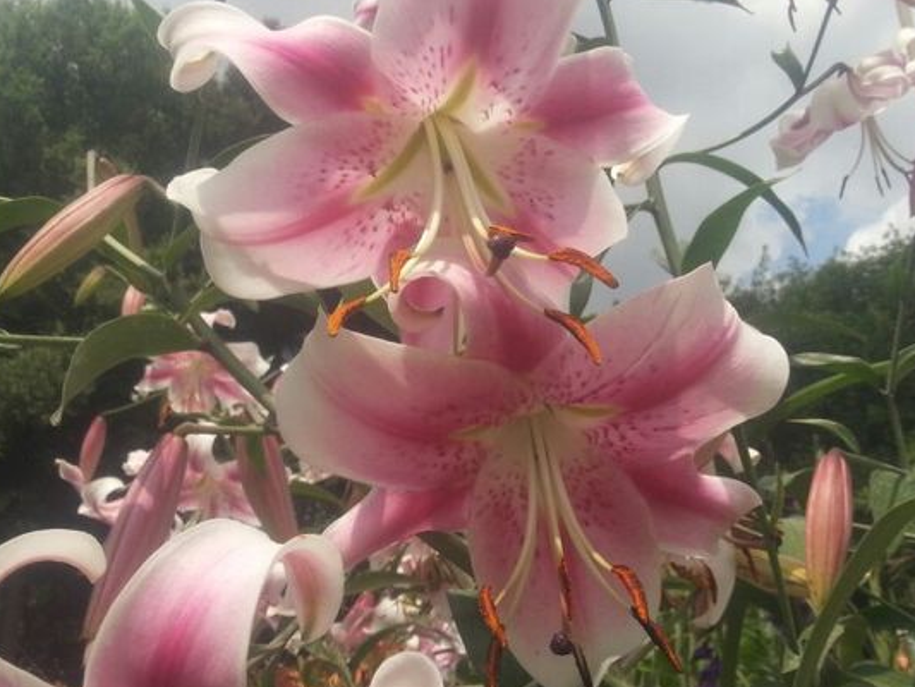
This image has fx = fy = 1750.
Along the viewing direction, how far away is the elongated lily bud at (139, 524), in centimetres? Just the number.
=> 69.9
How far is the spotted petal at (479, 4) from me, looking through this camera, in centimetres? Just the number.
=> 61.2
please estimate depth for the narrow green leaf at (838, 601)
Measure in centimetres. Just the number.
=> 61.1
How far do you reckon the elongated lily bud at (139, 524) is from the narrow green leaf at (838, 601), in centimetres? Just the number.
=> 27.4
